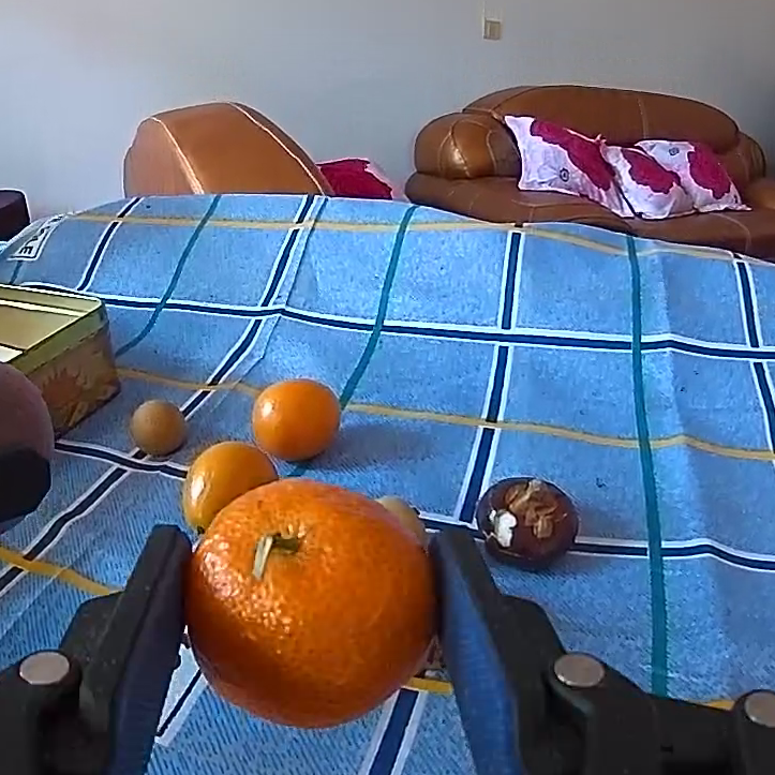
Question: How far does the camera sit from the tangerine seen at (x=307, y=584)?
Options: 1.7 in | 3.7 in
Answer: 3.7 in

Question: Looking at the tangerine seen at (x=307, y=584), how wide is it?
Options: 1.6 in | 3.1 in
Answer: 1.6 in

